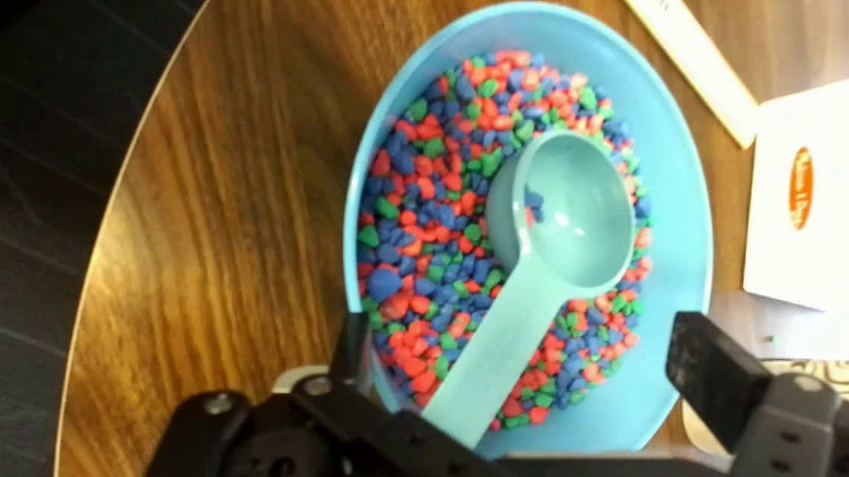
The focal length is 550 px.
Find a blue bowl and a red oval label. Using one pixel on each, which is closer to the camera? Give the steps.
Blue bowl: at (610, 424), depth ≈ 24.4 cm
Red oval label: at (800, 177), depth ≈ 35.4 cm
Depths: 24.4 < 35.4
Closer to the camera: blue bowl
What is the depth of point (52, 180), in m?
1.038
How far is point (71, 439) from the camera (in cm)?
17.7
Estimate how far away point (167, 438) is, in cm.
9.7
